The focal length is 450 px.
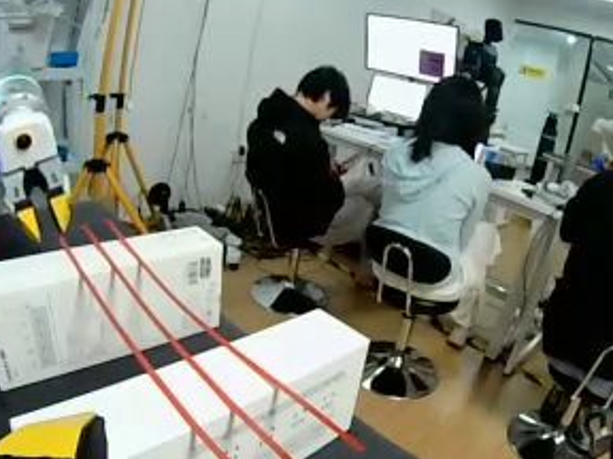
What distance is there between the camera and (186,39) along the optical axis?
8.232ft

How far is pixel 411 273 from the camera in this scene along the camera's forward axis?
1.361m

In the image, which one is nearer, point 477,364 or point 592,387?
point 592,387

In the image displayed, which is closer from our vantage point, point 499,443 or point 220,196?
point 499,443

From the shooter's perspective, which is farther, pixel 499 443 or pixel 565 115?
pixel 565 115

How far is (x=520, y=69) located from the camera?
5127mm

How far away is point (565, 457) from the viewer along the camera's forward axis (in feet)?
4.131

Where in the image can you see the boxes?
[203,423]

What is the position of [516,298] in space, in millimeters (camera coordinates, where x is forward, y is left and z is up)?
(1817, -921, -310)

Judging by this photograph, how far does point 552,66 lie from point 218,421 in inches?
233.67

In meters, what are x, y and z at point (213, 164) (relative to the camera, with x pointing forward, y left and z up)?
(3.006, 0.637, 0.439)

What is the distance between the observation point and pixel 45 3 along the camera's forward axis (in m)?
1.349

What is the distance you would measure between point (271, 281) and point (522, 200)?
126.4 cm

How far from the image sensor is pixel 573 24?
453.8cm

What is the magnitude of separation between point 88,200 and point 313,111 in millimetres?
1114

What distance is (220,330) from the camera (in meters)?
0.529

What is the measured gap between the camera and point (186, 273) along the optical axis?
1.562 ft

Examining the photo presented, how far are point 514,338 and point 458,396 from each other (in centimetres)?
48.3
